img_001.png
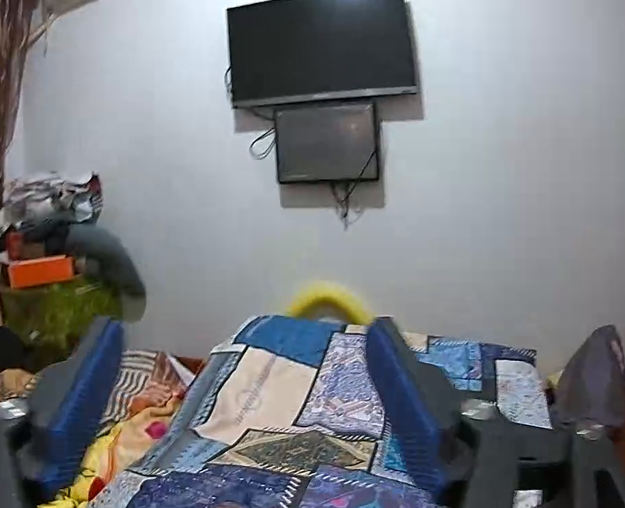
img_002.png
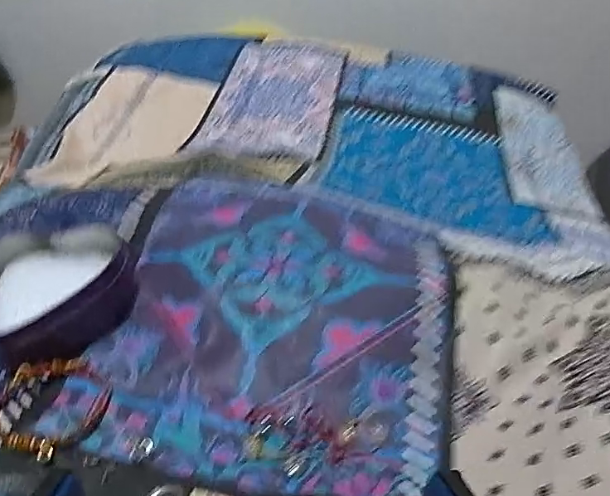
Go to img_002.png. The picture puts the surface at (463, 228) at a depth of 0.46m.
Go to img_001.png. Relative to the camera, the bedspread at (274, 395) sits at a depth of 0.83m.
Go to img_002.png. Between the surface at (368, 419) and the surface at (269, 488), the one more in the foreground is the surface at (269, 488).
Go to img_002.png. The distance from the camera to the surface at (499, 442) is 0.21m.
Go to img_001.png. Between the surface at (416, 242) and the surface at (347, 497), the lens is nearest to the surface at (347, 497).
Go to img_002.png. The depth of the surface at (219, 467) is 0.21m.
